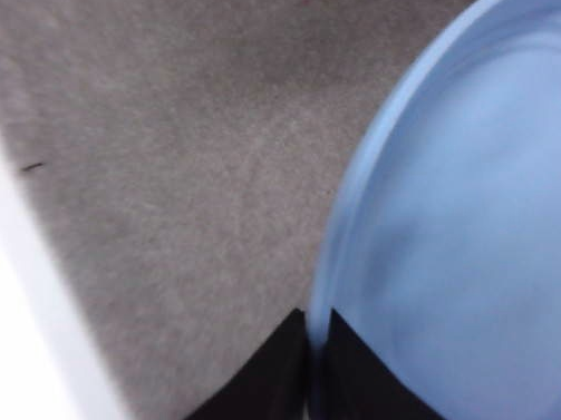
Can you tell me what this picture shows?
A close-up of part of a light blue, round-edged dish on a grey-brown surface, with dark gripper fingers at the bottom and a bright white strip at the lower left.
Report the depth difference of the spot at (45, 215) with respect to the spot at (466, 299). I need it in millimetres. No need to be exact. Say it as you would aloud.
Fifty-five millimetres.
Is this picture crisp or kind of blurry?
Rather blurry
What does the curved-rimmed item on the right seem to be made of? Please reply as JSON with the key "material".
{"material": "probably plastic"}
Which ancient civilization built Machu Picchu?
The Inca
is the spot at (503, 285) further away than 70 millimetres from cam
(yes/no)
Yes.
